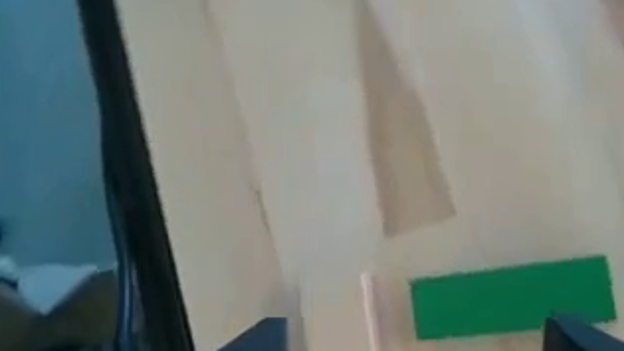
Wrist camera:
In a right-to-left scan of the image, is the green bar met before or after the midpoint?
before
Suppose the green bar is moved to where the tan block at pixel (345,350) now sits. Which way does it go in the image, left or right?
left
